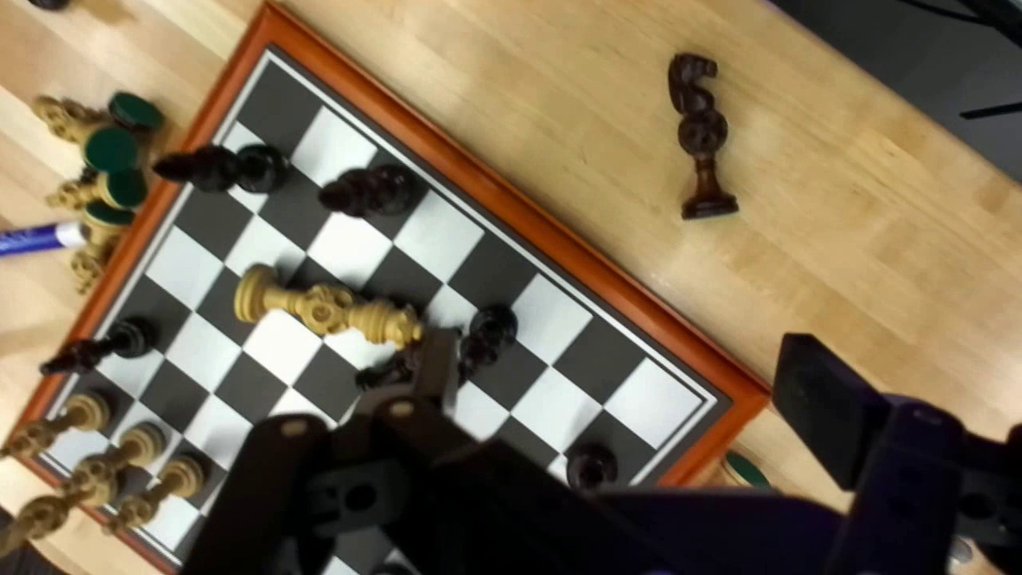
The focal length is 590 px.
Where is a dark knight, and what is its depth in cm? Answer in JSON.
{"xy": [702, 135], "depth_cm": 30.8}
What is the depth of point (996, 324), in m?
0.324
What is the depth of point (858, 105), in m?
0.315
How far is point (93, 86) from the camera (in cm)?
37.5
